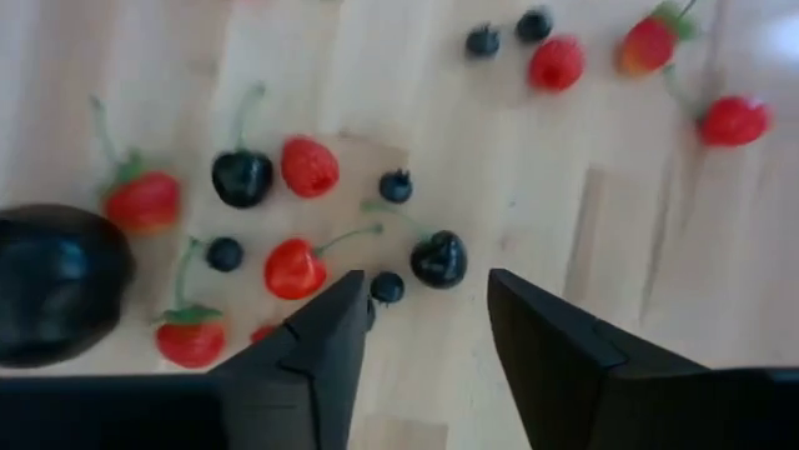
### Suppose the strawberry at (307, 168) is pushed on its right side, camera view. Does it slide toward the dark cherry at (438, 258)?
no

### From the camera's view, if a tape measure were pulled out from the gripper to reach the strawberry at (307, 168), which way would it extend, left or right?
left

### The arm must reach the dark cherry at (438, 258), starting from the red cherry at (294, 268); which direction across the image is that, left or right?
right

